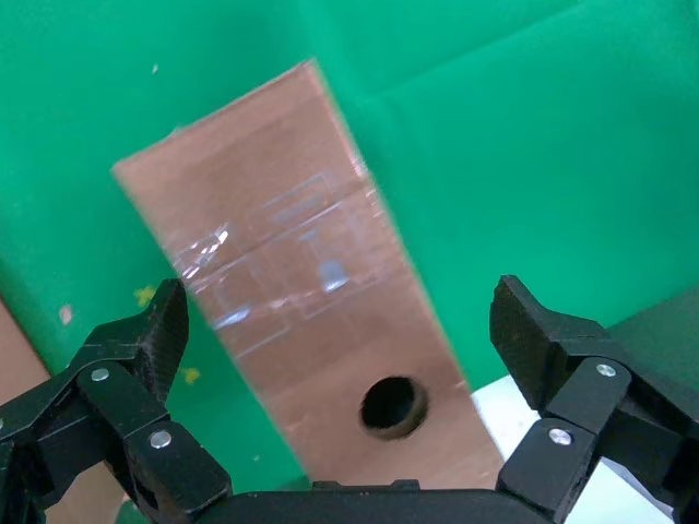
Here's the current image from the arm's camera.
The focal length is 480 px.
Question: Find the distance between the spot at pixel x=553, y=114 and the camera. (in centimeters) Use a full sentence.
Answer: From the look of it, the spot at pixel x=553, y=114 is 39.4cm from the camera.

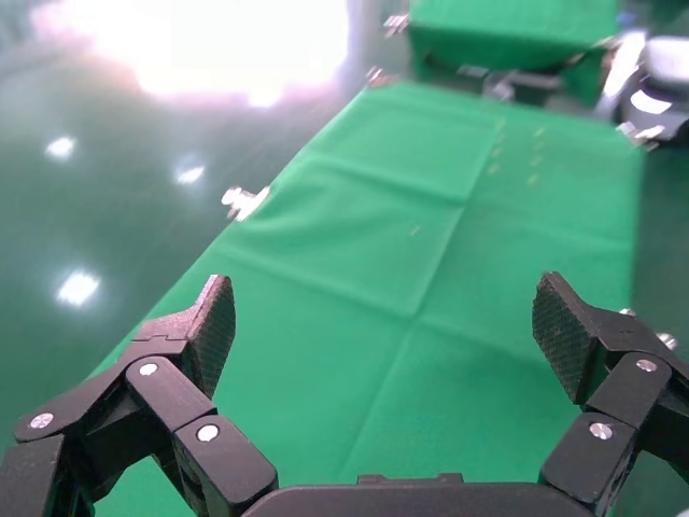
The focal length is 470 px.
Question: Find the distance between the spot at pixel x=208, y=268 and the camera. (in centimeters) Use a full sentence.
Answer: From the look of it, the spot at pixel x=208, y=268 is 65.4cm from the camera.

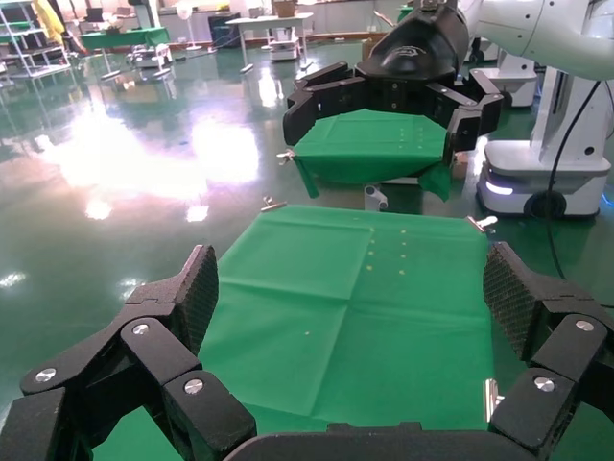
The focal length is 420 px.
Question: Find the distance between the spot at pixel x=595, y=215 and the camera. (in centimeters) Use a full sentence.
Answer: From the look of it, the spot at pixel x=595, y=215 is 222.2cm from the camera.

